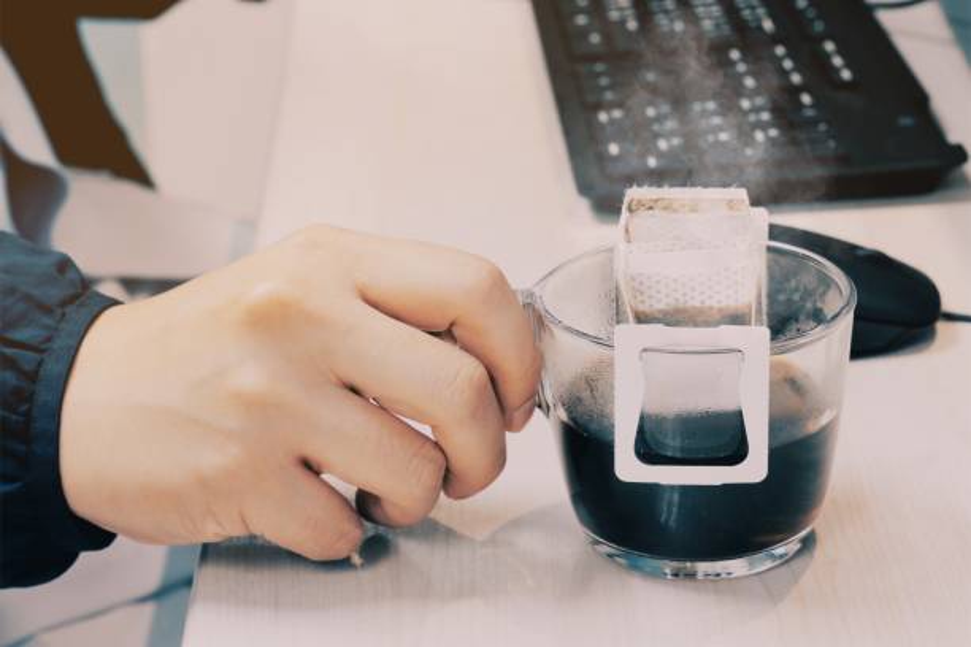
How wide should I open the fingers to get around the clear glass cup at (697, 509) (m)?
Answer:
0.084
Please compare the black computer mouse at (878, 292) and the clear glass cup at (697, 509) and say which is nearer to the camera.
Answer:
clear glass cup
